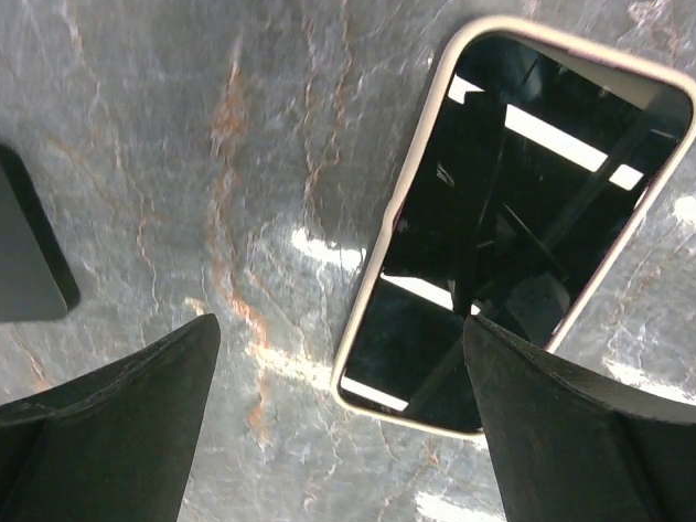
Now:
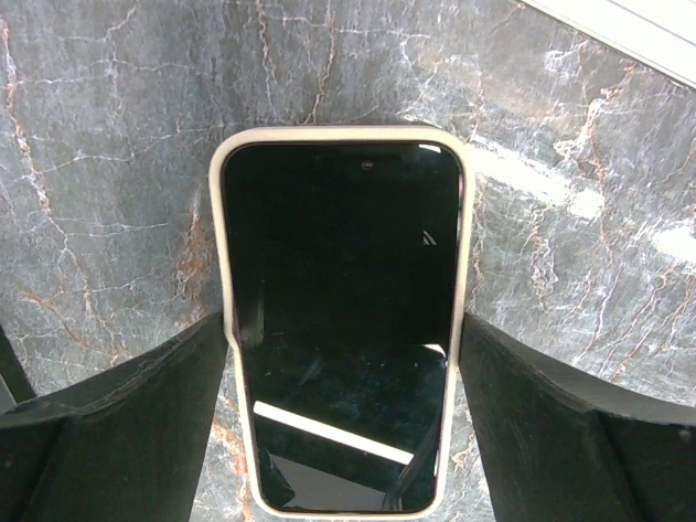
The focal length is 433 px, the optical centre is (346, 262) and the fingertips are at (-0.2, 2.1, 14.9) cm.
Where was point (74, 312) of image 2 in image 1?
[104, 170]
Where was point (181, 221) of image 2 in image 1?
[220, 72]
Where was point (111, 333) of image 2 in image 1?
[141, 196]
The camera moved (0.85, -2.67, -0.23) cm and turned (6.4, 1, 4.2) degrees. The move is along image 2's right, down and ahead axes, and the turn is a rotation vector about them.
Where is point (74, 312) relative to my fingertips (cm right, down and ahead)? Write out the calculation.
In image 1: (104, 170)
Lens distortion: small
Without the rotation = (104, 170) rotated by (-6.4, -1, -4.2) degrees = (93, 237)
Parallax in y = 237 - 312 = -75 px
Pixels from centre = 237 - 262 = -25 px
Depth = (focal length · move down - pixels from centre · move ahead) / parallax = (433 · (-2.67) - (-25) · (-0.23)) / (-75) = (-1156.11 - 5.75) / (-75) = -1161.86 / (-75) = 15.5 cm
Right of the camera = (x - centre x) · depth / focal length = (74 - 346) · 15.5 / 433 = -9.7 cm
Down from the camera = (y - centre y) · depth / focal length = (312 - 262) · 15.5 / 433 = 1.8 cm
Offset = (right, down, depth) - fingertips = (-9.7, 1.8, 15.5) - (-0.2, 2.1, 14.9) = (-9.5, -0.3, 0.6) cm
If I closed now, would that point be between the fingertips? no
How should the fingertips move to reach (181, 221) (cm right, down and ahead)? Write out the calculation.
In image 1: (220, 72)
Lens distortion: small
Without the rotation = (220, 72) rotated by (-6.4, -1, -4.2) degrees = (206, 136)
Parallax in y = 136 - 221 = -85 px
Pixels from centre = 136 - 262 = -126 px
Depth = (focal length · move down - pixels from centre · move ahead) / parallax = (433 · (-2.67) - (-126) · (-0.23)) / (-85) = (-1156.11 - 28.98) / (-85) = -1185.09 / (-85) = 13.9 cm
Right of the camera = (x - centre x) · depth / focal length = (181 - 346) · 13.9 / 433 = -5.3 cm
Down from the camera = (y - centre y) · depth / focal length = (221 - 262) · 13.9 / 433 = -1.3 cm
Offset = (right, down, depth) - fingertips = (-5.3, -1.3, 13.9) - (-0.2, 2.1, 14.9) = (-5.1, -3.4, -1.0) cm
If I closed now, would that point be between the fingertips? no
